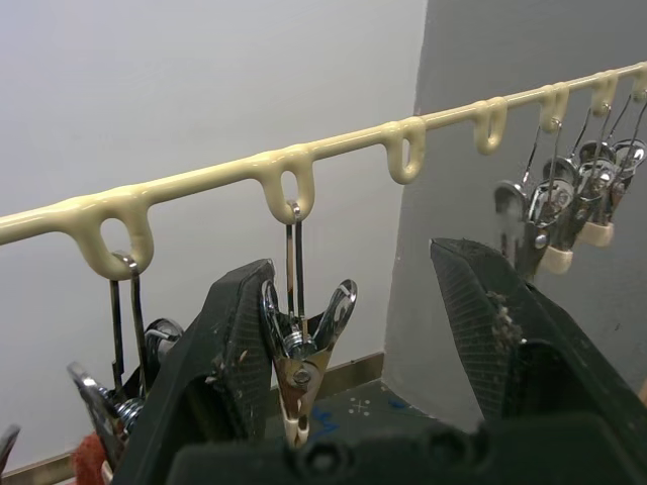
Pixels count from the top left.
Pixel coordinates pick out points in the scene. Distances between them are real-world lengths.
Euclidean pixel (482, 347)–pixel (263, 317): 5 cm
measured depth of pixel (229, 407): 7 cm
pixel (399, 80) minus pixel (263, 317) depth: 72 cm
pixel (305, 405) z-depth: 11 cm
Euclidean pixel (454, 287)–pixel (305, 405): 5 cm
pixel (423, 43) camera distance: 78 cm
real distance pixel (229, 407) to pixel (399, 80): 84 cm
